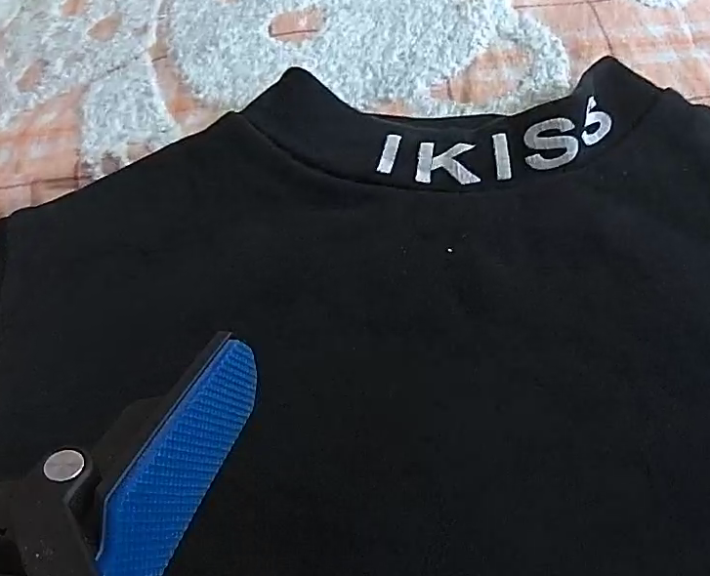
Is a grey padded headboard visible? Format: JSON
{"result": false}
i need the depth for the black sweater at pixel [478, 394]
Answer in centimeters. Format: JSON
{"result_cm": 17.7}
